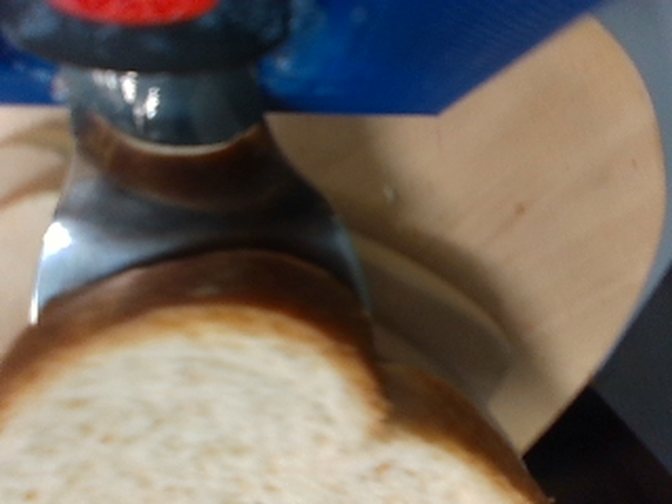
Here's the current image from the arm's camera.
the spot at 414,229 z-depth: 4.7 inches
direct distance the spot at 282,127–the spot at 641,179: 2.7 inches
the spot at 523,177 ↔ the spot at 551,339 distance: 1.4 inches
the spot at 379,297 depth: 4.2 inches
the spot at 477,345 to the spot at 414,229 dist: 0.9 inches
